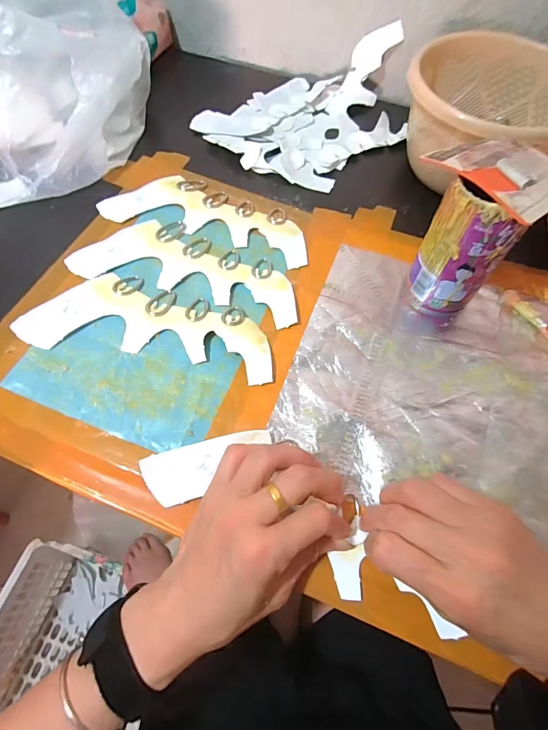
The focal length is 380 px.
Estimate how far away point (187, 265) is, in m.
0.377
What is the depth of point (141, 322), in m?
0.340
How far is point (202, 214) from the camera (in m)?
0.414
